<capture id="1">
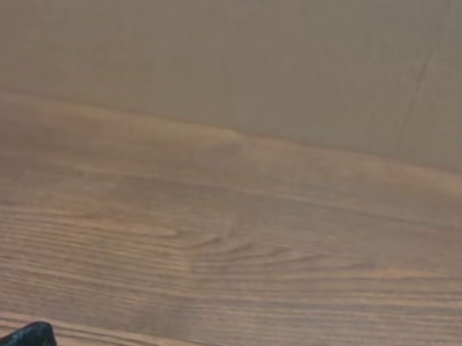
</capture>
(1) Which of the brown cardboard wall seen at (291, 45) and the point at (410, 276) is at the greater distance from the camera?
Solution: brown cardboard wall seen at (291, 45)
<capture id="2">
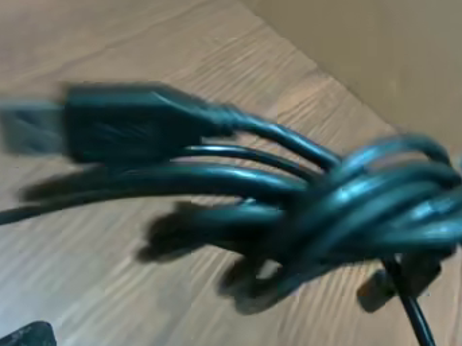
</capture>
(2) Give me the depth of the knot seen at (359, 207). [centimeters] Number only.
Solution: 9.9
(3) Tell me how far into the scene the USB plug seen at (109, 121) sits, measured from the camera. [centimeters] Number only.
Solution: 9.8
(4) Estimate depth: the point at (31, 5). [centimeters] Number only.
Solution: 57.3
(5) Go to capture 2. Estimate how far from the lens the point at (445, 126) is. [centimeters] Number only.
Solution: 72.8
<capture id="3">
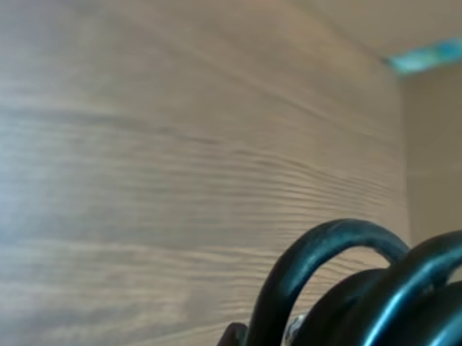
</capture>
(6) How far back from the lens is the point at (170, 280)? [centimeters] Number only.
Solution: 42.8
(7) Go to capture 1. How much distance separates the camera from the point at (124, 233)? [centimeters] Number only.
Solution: 39.8
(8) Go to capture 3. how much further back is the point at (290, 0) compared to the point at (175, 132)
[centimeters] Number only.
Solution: 18.6
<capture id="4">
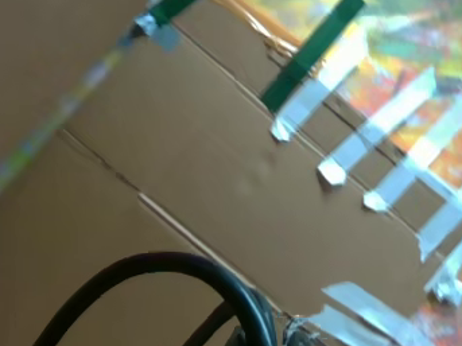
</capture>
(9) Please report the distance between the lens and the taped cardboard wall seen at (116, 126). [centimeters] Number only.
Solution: 93.1
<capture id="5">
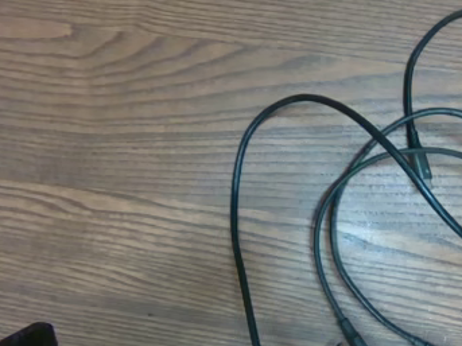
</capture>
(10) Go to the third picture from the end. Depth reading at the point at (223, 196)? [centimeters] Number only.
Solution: 49.5
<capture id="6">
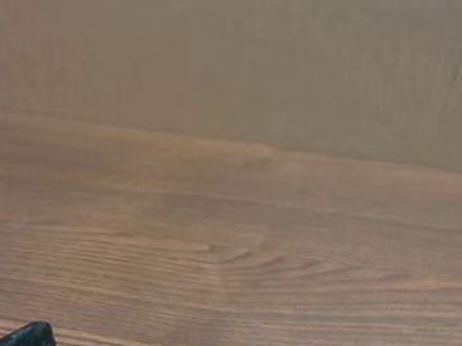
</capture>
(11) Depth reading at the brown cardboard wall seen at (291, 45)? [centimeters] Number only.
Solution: 57.2
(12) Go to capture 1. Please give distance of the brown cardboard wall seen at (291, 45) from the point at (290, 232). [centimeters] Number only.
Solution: 26.7
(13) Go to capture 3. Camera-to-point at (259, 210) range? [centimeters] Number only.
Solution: 53.1
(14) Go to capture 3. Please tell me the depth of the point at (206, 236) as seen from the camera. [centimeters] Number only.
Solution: 46.9
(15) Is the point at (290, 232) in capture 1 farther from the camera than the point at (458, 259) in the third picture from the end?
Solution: nope
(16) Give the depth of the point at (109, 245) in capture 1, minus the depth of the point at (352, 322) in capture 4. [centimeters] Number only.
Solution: -50.2
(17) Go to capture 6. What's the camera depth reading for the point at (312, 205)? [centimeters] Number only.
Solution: 48.7
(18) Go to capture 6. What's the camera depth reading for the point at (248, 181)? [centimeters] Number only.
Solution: 53.1
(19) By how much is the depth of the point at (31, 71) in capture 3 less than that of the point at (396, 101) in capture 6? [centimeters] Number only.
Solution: 19.7
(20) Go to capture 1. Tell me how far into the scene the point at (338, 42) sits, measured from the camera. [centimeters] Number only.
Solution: 55.9
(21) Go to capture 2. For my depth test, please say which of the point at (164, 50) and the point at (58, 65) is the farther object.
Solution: point at (164, 50)
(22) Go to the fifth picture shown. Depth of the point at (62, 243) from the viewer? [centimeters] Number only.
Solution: 32.2
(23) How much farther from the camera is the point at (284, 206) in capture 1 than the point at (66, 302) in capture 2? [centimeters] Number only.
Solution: 8.8
